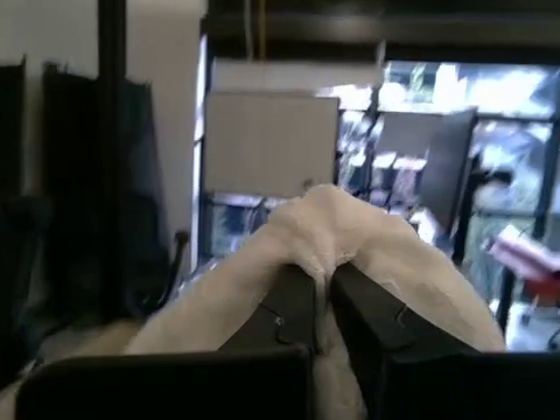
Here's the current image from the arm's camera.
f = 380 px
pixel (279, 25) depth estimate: 3.61 m
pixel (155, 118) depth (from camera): 3.36 m
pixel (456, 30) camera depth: 3.28 m
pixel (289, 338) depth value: 0.06 m
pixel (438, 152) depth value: 1.16 m
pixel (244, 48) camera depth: 3.71 m
